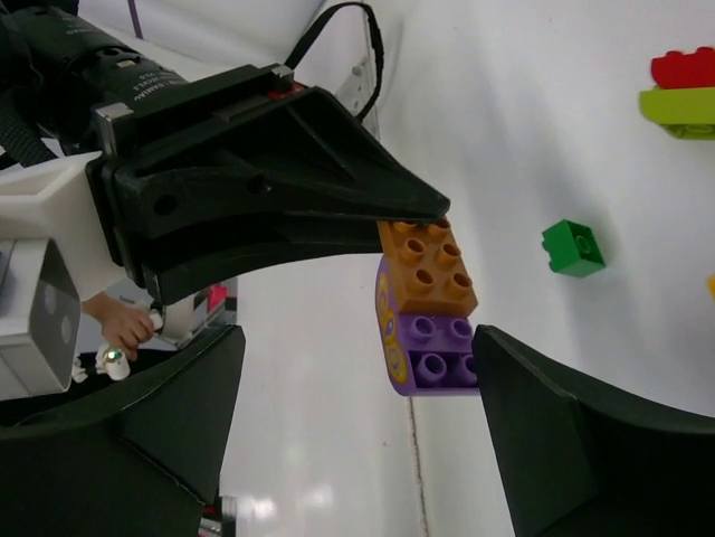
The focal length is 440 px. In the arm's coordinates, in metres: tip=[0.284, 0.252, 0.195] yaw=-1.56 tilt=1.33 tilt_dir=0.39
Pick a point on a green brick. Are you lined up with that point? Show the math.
Green brick: pixel (570, 243)
Going straight down, the gripper lands at: (408, 341)
Gap right in the picture ~ -0.021 m, after correcting for the viewing angle (in raw pixels, the point is right of the landing spot)
Gap up in the picture ~ 0.075 m
Picture right, in the arm's axes = (cos(yaw), sin(yaw)) = (cos(-1.56), sin(-1.56)) = (0.011, -1.000)
Picture up, in the arm's axes = (-sin(yaw), cos(yaw)) = (1.000, 0.011)
Move = gap right * picture right + gap up * picture up = -0.021 * (0.011, -1.000) + 0.075 * (1.000, 0.011) = (0.075, 0.022) m
Target = tip + move = (0.284, 0.252) + (0.075, 0.022) = (0.359, 0.274) m
Distance to move = sqrt(0.075**2 + 0.022**2) = 0.078 m
Lined up (within 0.02 m)? 0.078 >= 0.02, so no
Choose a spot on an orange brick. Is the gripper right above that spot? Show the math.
Orange brick: pixel (428, 273)
Going straight down, the gripper lands at: (408, 341)
Gap right in the picture ~ 0.003 m
Gap up in the picture ~ 0.026 m
Picture right, in the arm's axes = (cos(yaw), sin(yaw)) = (cos(-1.56), sin(-1.56)) = (0.011, -1.000)
Picture up, in the arm's axes = (-sin(yaw), cos(yaw)) = (1.000, 0.011)
Move = gap right * picture right + gap up * picture up = 0.003 * (0.011, -1.000) + 0.026 * (1.000, 0.011) = (0.026, -0.003) m
Target = tip + move = (0.284, 0.252) + (0.026, -0.003) = (0.310, 0.249) m
Distance to move = sqrt(0.026**2 + (-0.003)**2) = 0.026 m
Lined up (within 0.02 m)? 0.026 >= 0.02, so no
